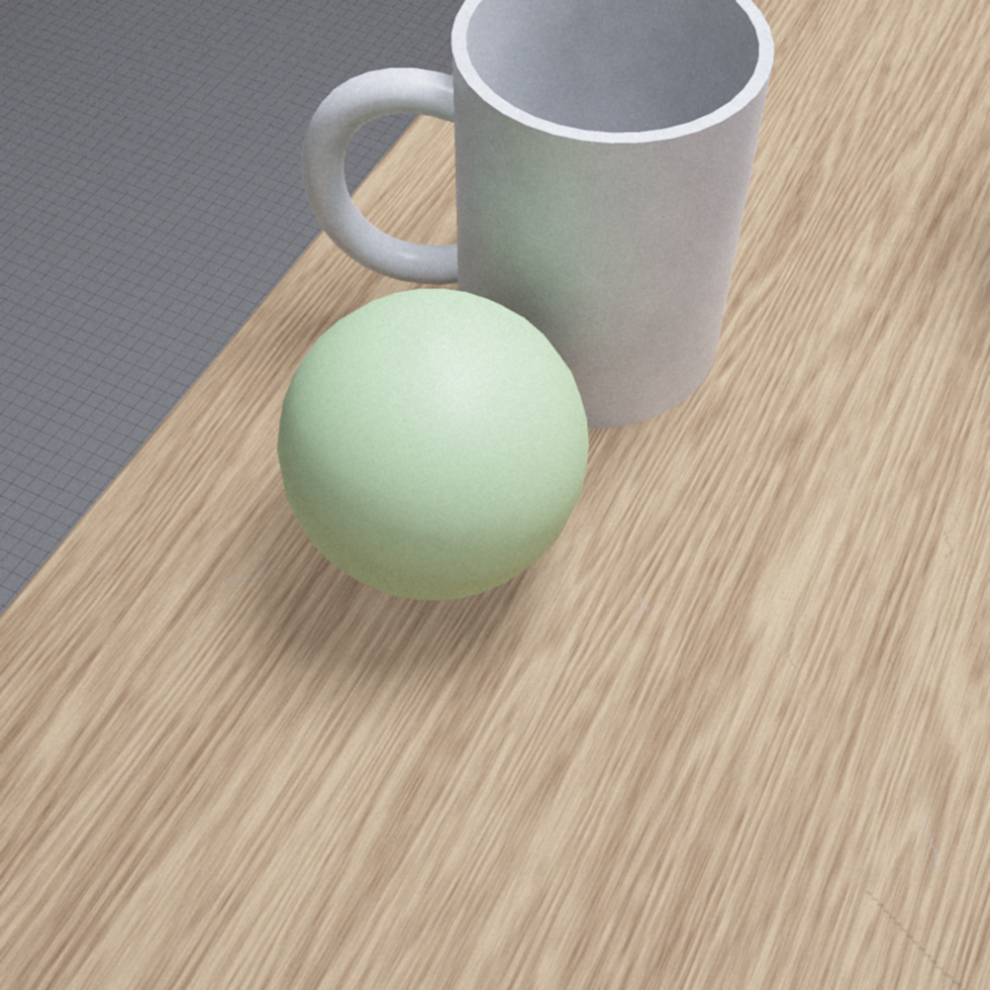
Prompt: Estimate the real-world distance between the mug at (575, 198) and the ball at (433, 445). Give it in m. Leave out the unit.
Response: 0.063

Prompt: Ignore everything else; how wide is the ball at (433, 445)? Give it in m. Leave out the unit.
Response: 0.064

